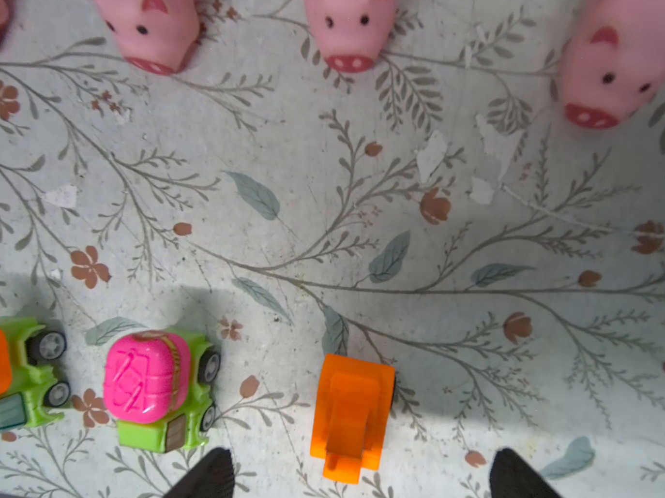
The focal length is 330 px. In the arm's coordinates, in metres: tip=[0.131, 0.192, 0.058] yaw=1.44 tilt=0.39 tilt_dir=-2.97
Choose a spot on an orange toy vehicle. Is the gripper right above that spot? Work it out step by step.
Orange toy vehicle: pixel (355, 385)
Spot straight below the gripper: (365, 435)
Offset right in the picture ~ -0.004 m
Offset up in the picture ~ 0.014 m
Picture right, in the arm's axes = (cos(yaw), sin(yaw)) = (cos(1.44), sin(1.44)) = (0.130, 0.991)
Picture up, in the arm's axes = (-sin(yaw), cos(yaw)) = (-0.991, 0.130)
Move = offset right * picture right + offset up * picture up = -0.004 * (0.130, 0.991) + 0.014 * (-0.991, 0.130) = (-0.014, -0.002) m
Goal = tip + move = (0.131, 0.192) + (-0.014, -0.002) = (0.117, 0.190) m
Length of the move = sqrt((-0.014)**2 + (-0.002)**2) = 0.014 m
Lined up (within 0.02 m)? 0.014 < 0.02, so yes
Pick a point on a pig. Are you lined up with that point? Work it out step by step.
Pig: pixel (626, 52)
Spot straight below the gripper: (365, 435)
Offset right in the picture ~ 0.077 m
Offset up in the picture ~ 0.112 m
Picture right, in the arm's axes = (cos(yaw), sin(yaw)) = (cos(1.44), sin(1.44)) = (0.130, 0.991)
Picture up, in the arm's axes = (-sin(yaw), cos(yaw)) = (-0.991, 0.130)
Move = offset right * picture right + offset up * picture up = 0.077 * (0.130, 0.991) + 0.112 * (-0.991, 0.130) = (-0.101, 0.091) m
Goal = tip + move = (0.131, 0.192) + (-0.101, 0.091) = (0.030, 0.283) m
Length of the move = sqrt((-0.101)**2 + 0.091**2) = 0.136 m
Lined up (within 0.02 m)? 0.136 >= 0.02, so no
